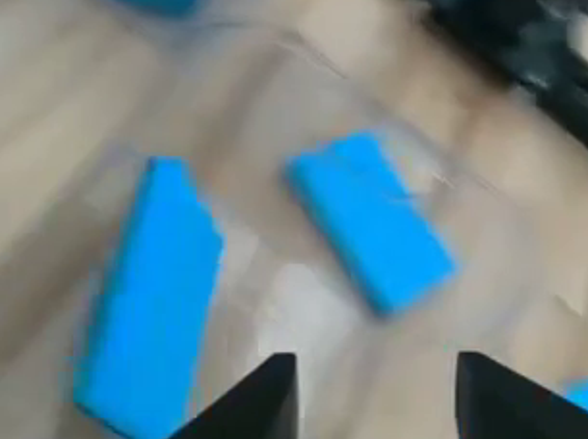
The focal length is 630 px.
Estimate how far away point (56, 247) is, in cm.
27.9
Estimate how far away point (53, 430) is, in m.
0.248
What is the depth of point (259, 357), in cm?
30.3
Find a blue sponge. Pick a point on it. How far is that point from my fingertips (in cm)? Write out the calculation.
Where the fingertips would meet: pixel (383, 386), depth ≈ 11.0 cm
Blue sponge: pixel (147, 332), depth ≈ 23.6 cm
Forward = object depth − fingertip depth = 23.6 − 11.0 = 12.6 cm
Right of the fingertips ≈ -7.7 cm
Down from the fingertips ≈ 0.2 cm
Total distance = √(forward² + right² + down²) = √(12.6² + (-7.7)² + 0.2²) = 14.8 cm
